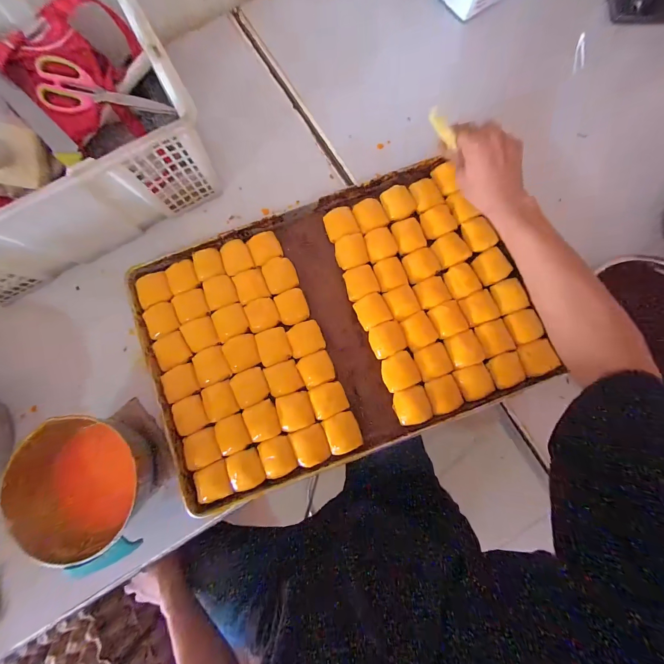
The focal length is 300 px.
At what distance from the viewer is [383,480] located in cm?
56.5

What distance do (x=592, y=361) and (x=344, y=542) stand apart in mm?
473

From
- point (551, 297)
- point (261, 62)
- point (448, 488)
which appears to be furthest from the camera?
point (448, 488)

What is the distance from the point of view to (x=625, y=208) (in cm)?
70.9

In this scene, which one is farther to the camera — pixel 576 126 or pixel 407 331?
pixel 576 126

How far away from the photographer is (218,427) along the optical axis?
0.456 m

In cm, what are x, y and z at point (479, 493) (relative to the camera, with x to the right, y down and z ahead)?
(47.6, 52.1, 97.9)

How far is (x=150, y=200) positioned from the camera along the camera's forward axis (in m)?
0.473

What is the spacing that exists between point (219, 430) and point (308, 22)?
86.5cm

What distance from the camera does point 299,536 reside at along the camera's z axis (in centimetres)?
54.7

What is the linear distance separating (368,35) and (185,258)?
66.1 cm

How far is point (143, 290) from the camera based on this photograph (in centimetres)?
49.5

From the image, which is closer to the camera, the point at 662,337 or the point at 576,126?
the point at 662,337

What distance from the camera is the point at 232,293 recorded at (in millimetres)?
494

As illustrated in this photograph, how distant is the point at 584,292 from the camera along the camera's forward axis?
333 mm

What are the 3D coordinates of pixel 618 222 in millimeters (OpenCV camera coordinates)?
(685, -263, 728)

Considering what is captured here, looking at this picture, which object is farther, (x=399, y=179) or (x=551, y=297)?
(x=399, y=179)

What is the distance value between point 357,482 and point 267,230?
1.601ft

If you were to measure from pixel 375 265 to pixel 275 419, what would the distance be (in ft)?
0.950

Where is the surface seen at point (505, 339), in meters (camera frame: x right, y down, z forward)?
(0.265, 0.011, 0.465)

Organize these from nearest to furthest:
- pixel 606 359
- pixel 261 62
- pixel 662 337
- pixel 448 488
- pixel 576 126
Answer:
pixel 606 359 < pixel 662 337 < pixel 261 62 < pixel 576 126 < pixel 448 488

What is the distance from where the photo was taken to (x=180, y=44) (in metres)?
0.540

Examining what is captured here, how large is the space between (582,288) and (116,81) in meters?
0.755
